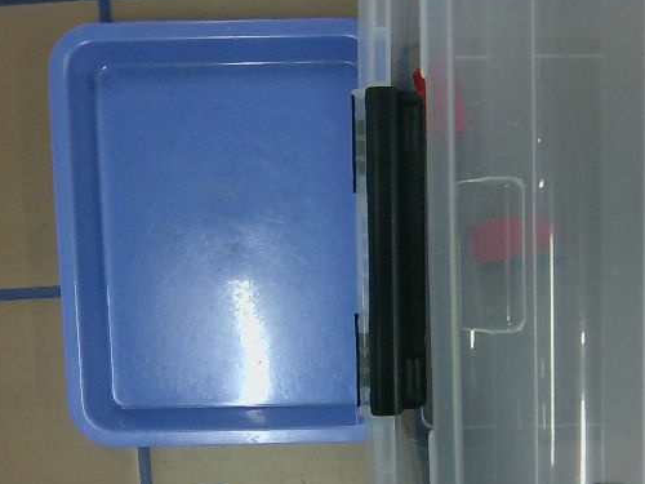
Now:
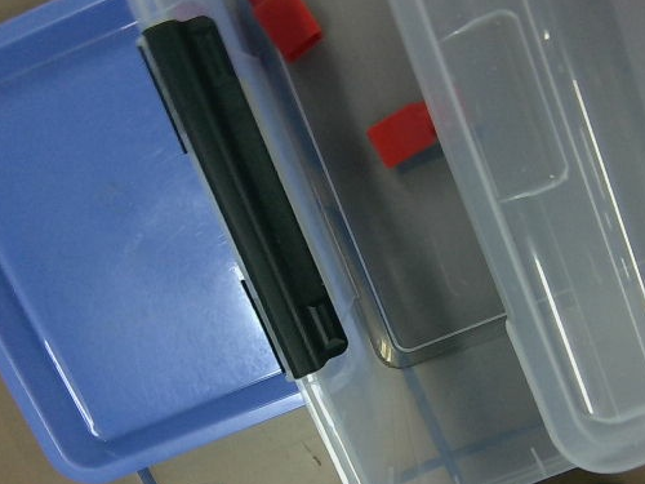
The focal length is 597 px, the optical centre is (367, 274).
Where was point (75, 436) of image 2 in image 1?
[98, 393]
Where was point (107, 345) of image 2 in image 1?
[164, 321]
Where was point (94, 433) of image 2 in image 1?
[115, 397]
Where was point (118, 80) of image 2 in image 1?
[275, 102]
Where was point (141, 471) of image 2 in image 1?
[141, 448]
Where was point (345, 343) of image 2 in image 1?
[422, 401]
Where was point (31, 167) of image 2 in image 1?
[168, 143]
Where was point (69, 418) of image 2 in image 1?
[100, 375]
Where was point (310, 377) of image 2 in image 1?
[384, 418]
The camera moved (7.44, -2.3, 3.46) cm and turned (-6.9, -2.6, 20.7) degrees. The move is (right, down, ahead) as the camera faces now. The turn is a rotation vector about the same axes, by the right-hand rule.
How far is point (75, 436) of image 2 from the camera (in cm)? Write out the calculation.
In image 1: (98, 393)
Lens distortion: small
With the camera's turn undone = (98, 393) rotated by (6.9, 2.6, -20.7) degrees = (180, 398)
Parallax in x = 180 - 75 = 105 px
Pixels from centre = 180 - 367 = -187 px
Depth = (focal length * move right - pixels from centre * move ahead) / parallax = (597 * 7.44 - (-187) * 3.46) / 105 = (4441.68 - (-647.02)) / 105 = 5088.7 / 105 = 48.5 cm
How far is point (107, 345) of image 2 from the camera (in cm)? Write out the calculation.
In image 1: (164, 321)
Lens distortion: small
With the camera's turn undone = (164, 321) rotated by (6.9, 2.6, -20.7) degrees = (211, 313)
Parallax in x = 211 - 107 = 104 px
Pixels from centre = 211 - 367 = -156 px
Depth = (focal length * move right - pixels from centre * move ahead) / parallax = (597 * 7.44 - (-156) * 3.46) / 104 = (4441.68 - (-539.76)) / 104 = 4981.44 / 104 = 47.9 cm
